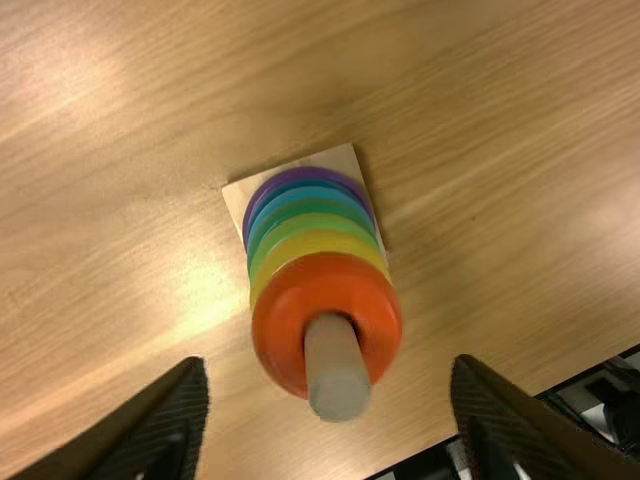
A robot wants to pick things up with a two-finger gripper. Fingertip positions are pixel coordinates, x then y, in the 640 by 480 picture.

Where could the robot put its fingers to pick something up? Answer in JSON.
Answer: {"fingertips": [[236, 322], [414, 303]]}

